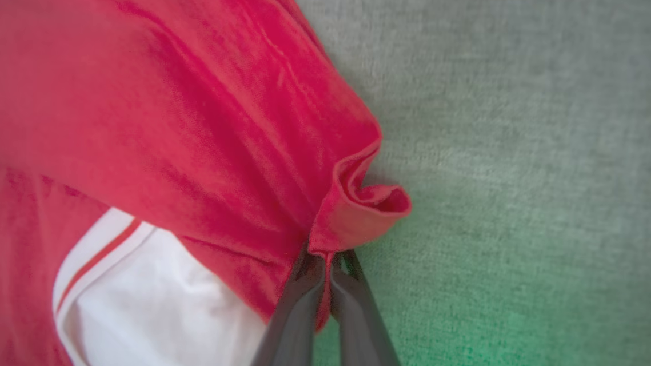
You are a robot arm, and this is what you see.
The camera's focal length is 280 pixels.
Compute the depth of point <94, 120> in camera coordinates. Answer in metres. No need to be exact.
0.11

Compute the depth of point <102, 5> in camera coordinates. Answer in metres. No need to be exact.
0.10

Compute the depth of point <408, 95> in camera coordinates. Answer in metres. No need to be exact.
0.09

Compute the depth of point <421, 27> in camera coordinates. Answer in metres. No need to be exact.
0.08

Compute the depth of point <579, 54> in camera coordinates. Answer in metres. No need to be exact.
0.08

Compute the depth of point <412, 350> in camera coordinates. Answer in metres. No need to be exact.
0.09

